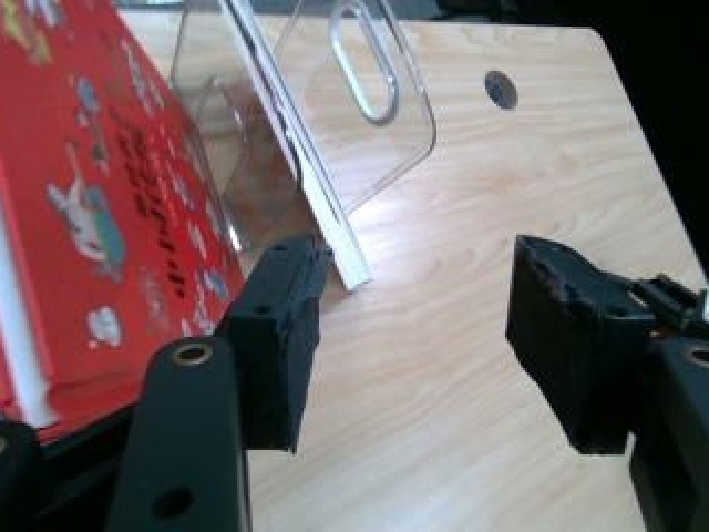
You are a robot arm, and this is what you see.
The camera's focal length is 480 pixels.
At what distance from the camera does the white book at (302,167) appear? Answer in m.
I'd estimate 0.254 meters.
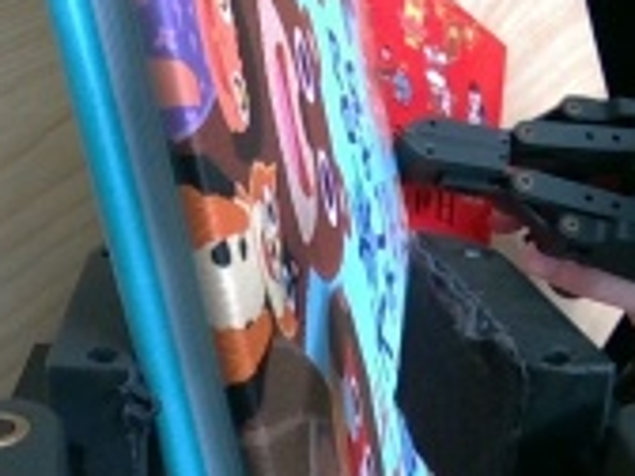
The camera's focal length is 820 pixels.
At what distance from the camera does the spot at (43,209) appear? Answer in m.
I'd estimate 0.218 meters.
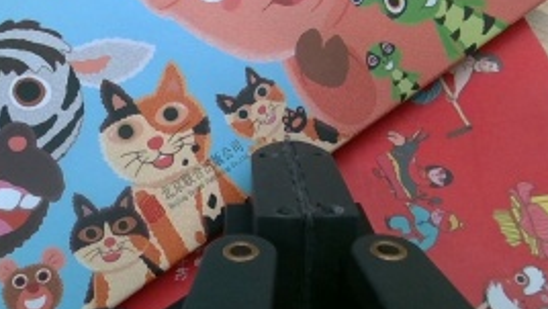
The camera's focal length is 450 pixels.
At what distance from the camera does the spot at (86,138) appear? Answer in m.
I'd estimate 0.085 meters.
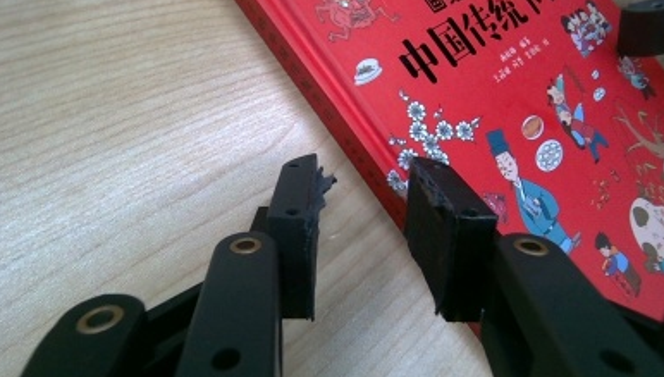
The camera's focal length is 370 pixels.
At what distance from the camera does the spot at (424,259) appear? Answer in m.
I'd estimate 0.086 meters.
